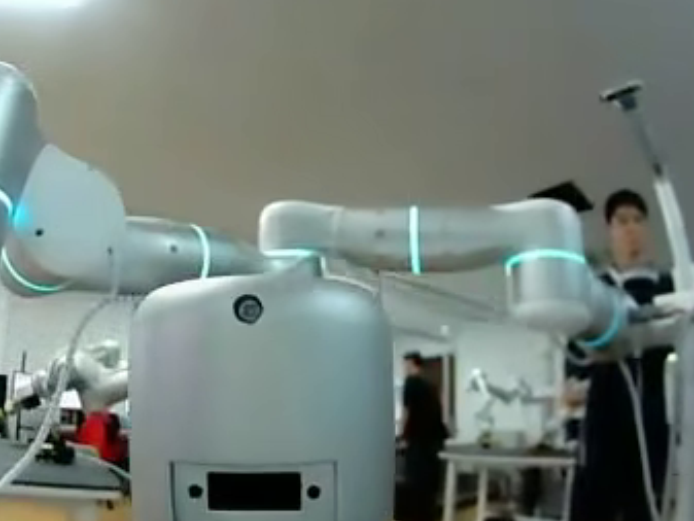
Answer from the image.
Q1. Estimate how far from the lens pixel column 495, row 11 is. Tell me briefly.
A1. Depth: 1.70 m.

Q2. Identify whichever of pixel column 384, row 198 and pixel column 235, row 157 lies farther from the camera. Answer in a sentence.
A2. Pixel column 384, row 198, it's more distant.

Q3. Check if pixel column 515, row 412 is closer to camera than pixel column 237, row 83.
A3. no

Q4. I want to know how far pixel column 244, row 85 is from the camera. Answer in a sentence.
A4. That's 2.19 m.

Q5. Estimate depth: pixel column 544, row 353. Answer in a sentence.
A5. It's 3.93 m away.

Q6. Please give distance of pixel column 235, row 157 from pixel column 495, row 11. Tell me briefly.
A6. Approximately 1.89 m.

